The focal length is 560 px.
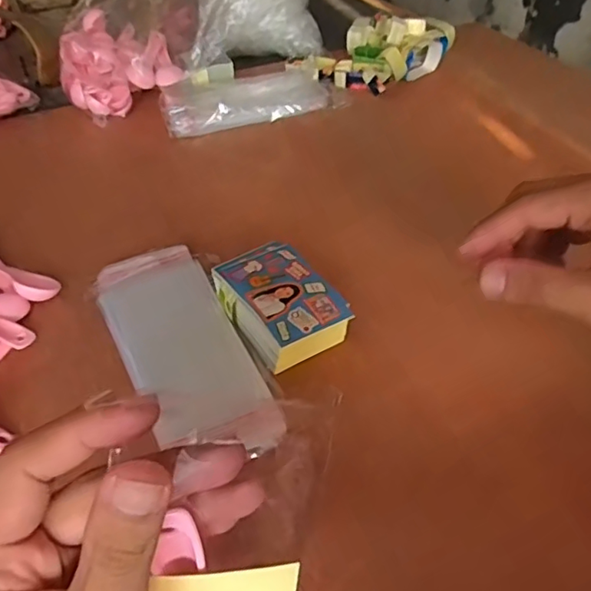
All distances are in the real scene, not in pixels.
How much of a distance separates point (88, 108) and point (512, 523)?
2.221 feet

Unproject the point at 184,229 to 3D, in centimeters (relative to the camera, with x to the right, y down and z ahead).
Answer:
(-11.3, -6.8, 57.0)

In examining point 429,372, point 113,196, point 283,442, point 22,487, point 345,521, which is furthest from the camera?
point 113,196

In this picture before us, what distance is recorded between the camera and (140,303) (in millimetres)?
456

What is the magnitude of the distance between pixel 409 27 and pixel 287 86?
0.803ft

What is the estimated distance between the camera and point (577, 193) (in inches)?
10.67

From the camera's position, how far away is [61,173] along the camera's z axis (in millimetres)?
662

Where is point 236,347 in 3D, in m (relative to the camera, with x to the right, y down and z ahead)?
(-0.045, 0.039, 0.422)

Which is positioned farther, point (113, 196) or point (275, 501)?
point (113, 196)

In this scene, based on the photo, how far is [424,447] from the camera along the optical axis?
359 mm

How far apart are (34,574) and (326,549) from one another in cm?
18.2

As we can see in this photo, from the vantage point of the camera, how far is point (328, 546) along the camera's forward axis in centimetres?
31.4

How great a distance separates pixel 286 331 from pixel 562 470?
0.191m

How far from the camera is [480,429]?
362 mm

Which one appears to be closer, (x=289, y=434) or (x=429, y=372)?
(x=289, y=434)

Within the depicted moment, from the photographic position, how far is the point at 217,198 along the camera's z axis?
0.608 m

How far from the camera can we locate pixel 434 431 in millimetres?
367

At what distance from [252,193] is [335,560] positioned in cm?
40.7

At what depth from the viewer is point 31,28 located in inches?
30.18

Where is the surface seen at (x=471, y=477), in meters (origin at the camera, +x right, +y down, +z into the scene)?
(0.107, 0.111, 0.340)

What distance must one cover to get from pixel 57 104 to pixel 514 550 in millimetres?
782

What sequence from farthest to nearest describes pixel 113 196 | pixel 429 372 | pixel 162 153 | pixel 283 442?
pixel 162 153
pixel 113 196
pixel 429 372
pixel 283 442

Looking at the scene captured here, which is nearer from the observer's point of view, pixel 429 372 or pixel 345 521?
pixel 345 521
